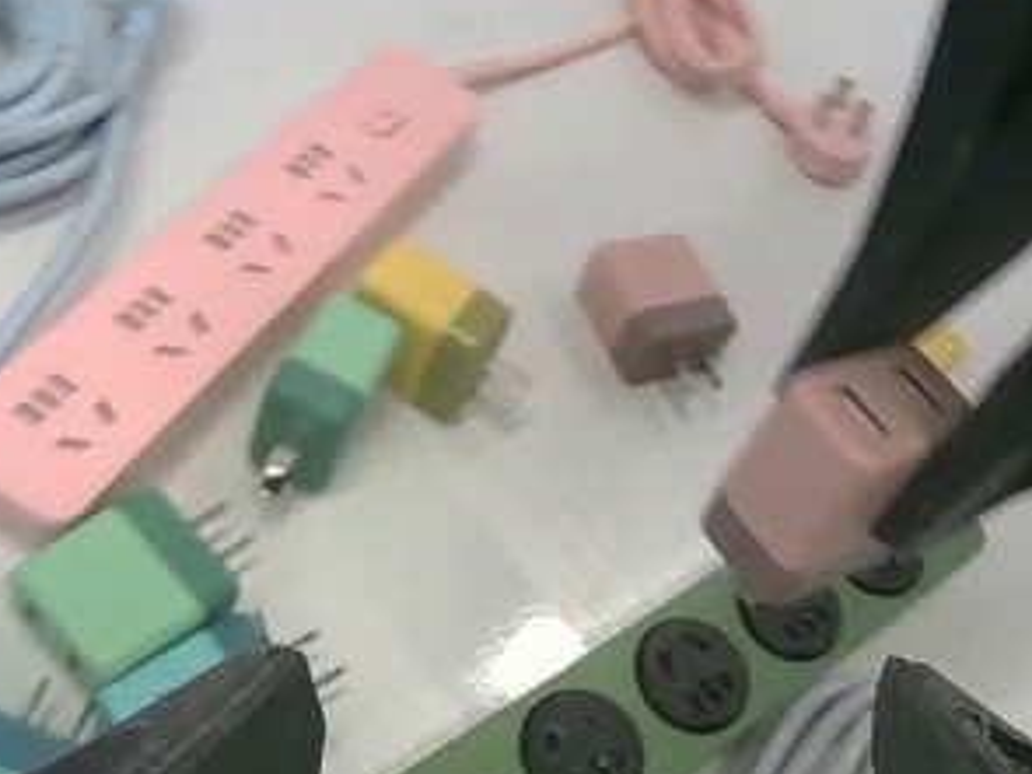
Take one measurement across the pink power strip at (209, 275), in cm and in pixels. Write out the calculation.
Physical span: about 4.4 cm
Edges: (168, 233), (265, 334)
Span in the image = sqrt((265 - 168)^2 + (334 - 233)^2) = 140 px
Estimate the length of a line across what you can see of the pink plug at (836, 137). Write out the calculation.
Physical span: about 3.8 cm
Edges: (803, 166), (872, 107)
Span in the image = sqrt((872 - 803)^2 + (166 - 107)^2) = 91 px
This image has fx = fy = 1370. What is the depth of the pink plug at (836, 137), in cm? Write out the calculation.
Depth = focal length * physical span / span in the image = 1370 * 3.8 / 91 = 57.2 cm
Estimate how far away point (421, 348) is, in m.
0.427
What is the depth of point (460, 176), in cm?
50.8
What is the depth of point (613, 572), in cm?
44.9
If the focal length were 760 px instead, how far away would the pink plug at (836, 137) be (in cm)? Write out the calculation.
Depth = focal length * physical span / span in the image = 760 * 3.8 / 91 = 31.7 cm
